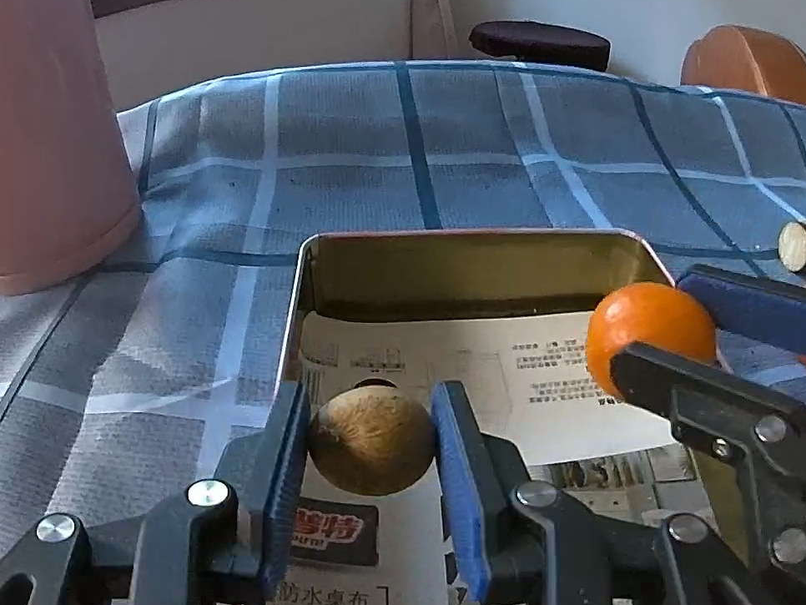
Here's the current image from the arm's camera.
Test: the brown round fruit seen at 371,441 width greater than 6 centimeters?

no

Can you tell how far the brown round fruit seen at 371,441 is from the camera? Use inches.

4.1 inches, roughly.

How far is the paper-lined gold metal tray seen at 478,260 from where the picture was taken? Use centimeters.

Around 21.9 centimeters.

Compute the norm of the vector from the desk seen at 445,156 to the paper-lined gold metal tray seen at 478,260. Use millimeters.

approx 153 millimeters

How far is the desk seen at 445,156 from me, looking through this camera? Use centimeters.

About 35.3 centimeters from the camera.

